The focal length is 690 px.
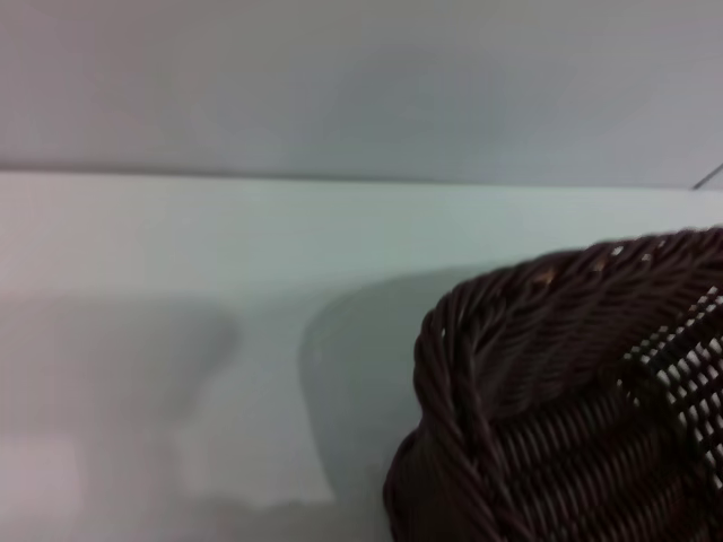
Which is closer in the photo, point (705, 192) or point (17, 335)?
point (17, 335)

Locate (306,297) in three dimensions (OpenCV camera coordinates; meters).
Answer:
(-0.029, 0.015, 0.427)

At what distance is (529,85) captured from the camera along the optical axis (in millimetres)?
424

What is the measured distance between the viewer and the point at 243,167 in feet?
1.51

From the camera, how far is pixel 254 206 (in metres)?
0.45

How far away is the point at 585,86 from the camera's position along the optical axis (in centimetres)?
43.2

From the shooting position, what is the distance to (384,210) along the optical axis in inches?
18.81

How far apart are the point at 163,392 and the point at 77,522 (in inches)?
2.93

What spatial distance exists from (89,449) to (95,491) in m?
0.02

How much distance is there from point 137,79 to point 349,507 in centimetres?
25.9

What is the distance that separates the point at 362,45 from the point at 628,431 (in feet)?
0.94

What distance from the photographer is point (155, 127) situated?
415 mm

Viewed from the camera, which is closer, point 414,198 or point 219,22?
point 219,22

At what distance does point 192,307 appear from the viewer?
0.40 meters

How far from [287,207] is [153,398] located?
0.16m

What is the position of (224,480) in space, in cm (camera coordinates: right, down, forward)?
(-6.7, 10.7, 35.8)

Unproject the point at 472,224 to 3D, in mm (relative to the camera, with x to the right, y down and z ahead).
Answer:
(85, -36, 495)

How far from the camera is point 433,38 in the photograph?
1.242 feet

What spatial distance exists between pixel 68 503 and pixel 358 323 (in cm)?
18.7

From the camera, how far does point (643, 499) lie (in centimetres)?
41.7
